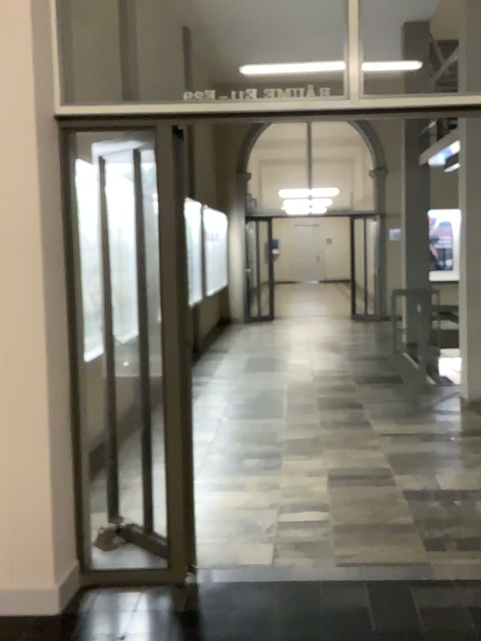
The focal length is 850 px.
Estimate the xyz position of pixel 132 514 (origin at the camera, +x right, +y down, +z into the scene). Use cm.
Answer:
(-58, 104, 465)

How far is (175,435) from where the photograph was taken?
4.00 meters

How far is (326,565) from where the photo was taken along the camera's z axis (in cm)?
408

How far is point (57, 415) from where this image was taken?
12.4 ft

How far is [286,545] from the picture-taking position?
172 inches

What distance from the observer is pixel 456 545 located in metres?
4.28

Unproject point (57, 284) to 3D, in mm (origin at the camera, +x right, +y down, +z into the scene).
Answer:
(-807, -158, 3803)

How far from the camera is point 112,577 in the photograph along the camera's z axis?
3.98m

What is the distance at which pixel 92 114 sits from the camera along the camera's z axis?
3795 mm

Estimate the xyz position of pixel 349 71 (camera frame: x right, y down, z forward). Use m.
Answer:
(0.49, -1.12, 3.77)

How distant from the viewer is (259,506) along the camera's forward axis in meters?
4.96

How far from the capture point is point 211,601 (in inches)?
146
